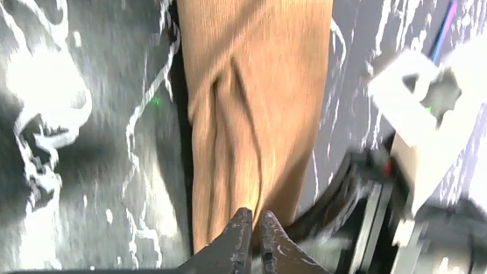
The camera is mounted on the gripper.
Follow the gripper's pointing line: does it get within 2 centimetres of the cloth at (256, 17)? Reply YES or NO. NO
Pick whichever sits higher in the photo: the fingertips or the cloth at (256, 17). the cloth at (256, 17)
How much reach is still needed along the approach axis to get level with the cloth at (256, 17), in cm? roughly 7.6 centimetres
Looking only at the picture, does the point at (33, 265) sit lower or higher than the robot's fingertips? lower
